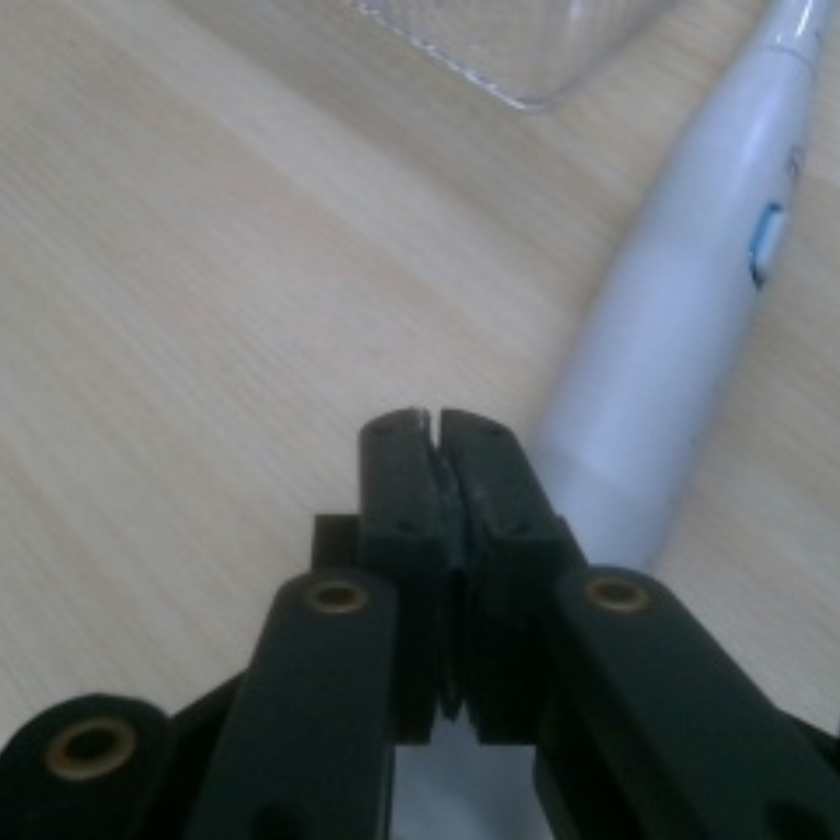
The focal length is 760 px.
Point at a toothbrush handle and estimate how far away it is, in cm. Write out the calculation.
Position in the image: (684, 295)
Opposite edges: (625, 246), (758, 300)
Size in the image = sqrt((758 - 625)**2 + (300 - 246)**2) = 144 px
Actual size ~ 2.5 cm
Depth = focal length * actual size / size in the image = 760 * 2.5 / 144 = 13.2 cm
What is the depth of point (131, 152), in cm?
17.5
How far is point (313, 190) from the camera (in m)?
0.17
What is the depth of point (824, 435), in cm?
13.1
